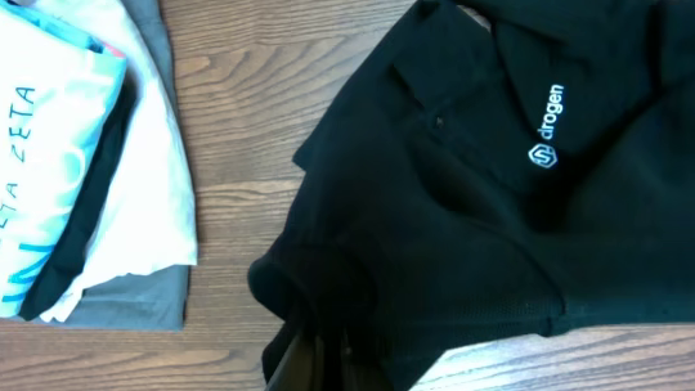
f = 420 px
how far apart the point at (211, 279) and the point at (336, 25)
Use mm.
266
Work out how far the point at (677, 166) is from the point at (633, 246). Use mm.
65
Compute the norm of the vector from the point at (528, 86) to the point at (36, 206). Use mm.
388
I want to know how far the point at (36, 206) is from the camera. Use mm.
300
